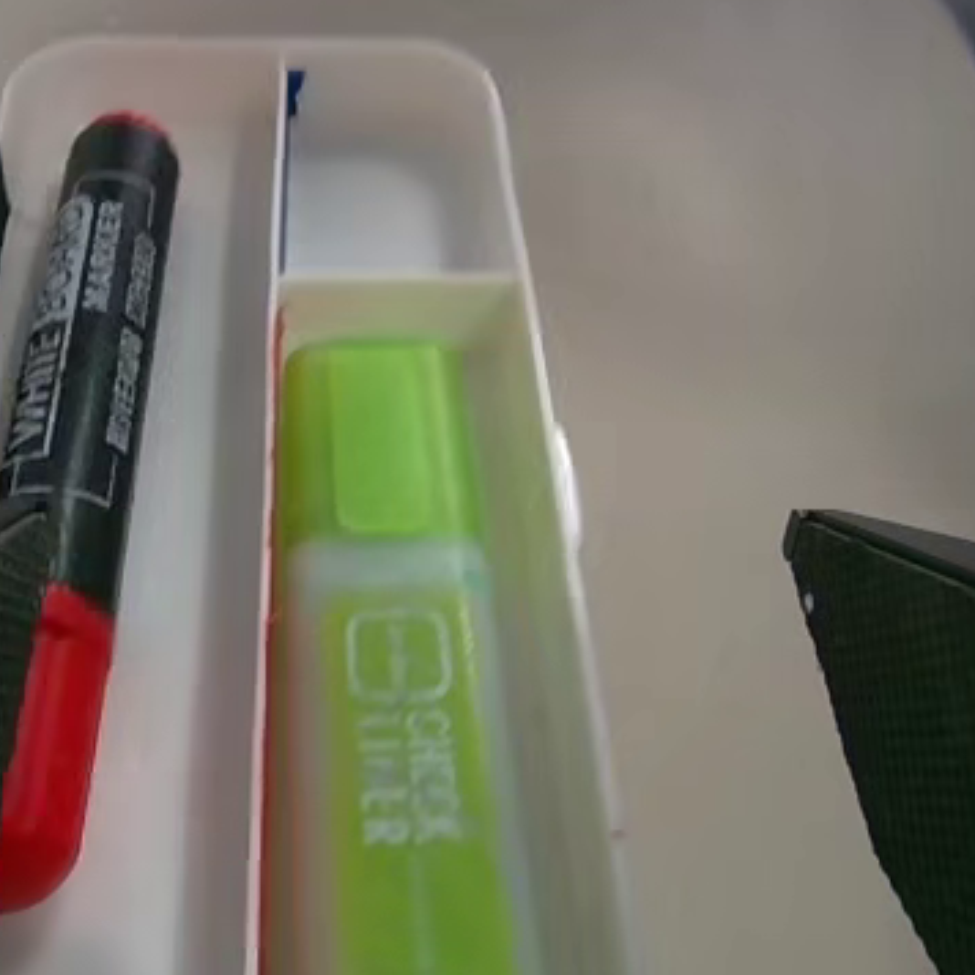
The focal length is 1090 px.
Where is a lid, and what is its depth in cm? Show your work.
Pixel: (373, 423)
Opposite edges: (282, 443), (465, 438)
Span in pixels = sqrt((465 - 282)**2 + (443 - 438)**2) = 183 px
Real span ~ 2.7 cm
Depth = focal length * real span / span in pixels = 1090 * 2.7 / 183 = 16.1 cm
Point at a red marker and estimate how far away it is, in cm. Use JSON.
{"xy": [94, 327], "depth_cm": 16.1}
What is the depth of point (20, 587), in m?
0.09
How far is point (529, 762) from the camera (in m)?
0.14
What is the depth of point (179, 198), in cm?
19.9
